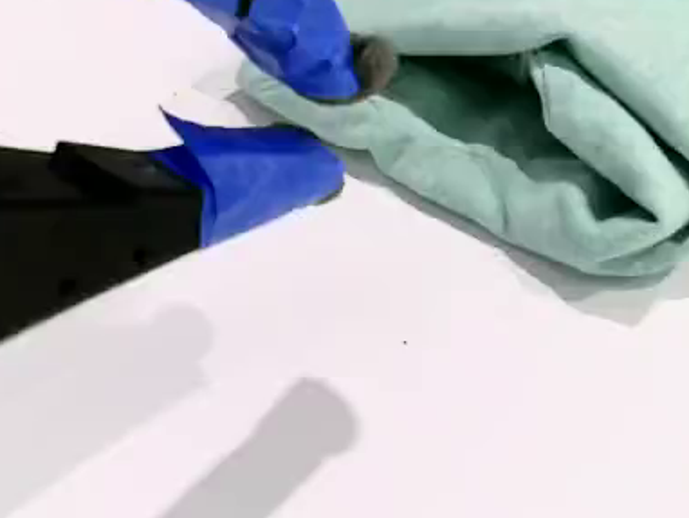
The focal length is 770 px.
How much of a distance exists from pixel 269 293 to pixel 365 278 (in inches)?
0.88

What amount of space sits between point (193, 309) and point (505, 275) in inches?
2.83

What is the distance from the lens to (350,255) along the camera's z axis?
189 mm

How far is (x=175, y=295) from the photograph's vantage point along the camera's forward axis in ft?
0.61

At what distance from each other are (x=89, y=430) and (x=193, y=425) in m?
0.02

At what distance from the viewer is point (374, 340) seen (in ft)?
0.56

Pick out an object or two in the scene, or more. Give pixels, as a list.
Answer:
- tshirt (635, 6)

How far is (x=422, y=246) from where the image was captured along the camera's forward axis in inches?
7.42

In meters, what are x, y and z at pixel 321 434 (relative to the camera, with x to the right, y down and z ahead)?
(-0.004, 0.037, 0.157)

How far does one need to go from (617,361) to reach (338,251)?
0.07 m

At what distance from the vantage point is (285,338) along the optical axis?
0.572 ft

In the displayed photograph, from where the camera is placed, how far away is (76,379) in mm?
175

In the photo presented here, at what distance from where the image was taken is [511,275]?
0.579 feet

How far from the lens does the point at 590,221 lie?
0.16 metres

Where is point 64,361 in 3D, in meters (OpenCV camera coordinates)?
(-0.060, 0.024, 0.179)
